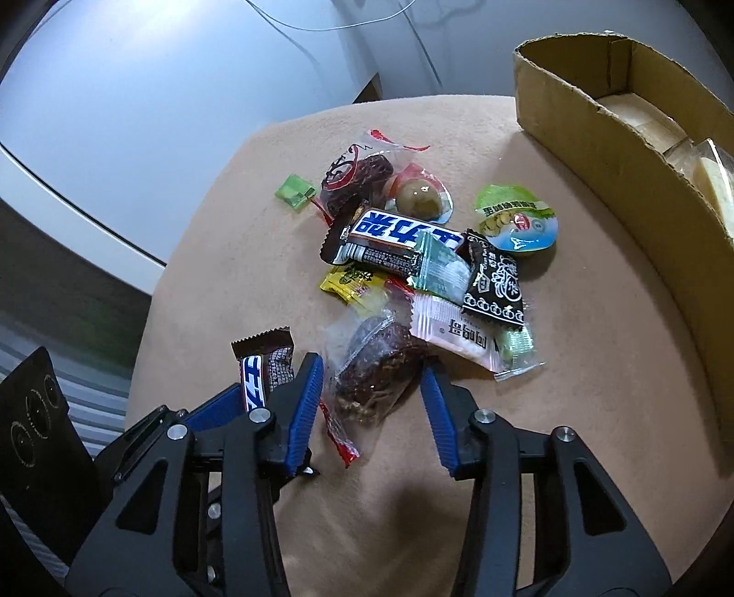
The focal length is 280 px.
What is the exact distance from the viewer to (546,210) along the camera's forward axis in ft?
0.38

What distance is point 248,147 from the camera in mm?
304

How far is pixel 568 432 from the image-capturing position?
0.203ft

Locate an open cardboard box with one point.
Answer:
[596,124]

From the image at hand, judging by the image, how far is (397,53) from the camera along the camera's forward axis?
0.48 metres

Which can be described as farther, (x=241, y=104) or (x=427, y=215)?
(x=241, y=104)

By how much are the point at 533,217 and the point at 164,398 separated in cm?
29.6

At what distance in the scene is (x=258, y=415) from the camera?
0.243 feet

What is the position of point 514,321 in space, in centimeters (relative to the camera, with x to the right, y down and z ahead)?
(5.9, 1.3, 10.3)

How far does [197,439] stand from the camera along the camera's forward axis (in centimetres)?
6.4

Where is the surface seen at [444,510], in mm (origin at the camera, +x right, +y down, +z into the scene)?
(33, 96, 92)

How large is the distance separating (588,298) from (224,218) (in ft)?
0.97

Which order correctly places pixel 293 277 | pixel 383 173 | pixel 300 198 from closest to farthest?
1. pixel 383 173
2. pixel 293 277
3. pixel 300 198

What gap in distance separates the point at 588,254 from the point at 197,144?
0.40 m

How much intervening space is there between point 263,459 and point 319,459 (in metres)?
0.07

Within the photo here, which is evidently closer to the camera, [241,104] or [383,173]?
[383,173]

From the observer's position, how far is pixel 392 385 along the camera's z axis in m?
0.11

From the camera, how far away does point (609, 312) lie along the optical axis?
96 millimetres
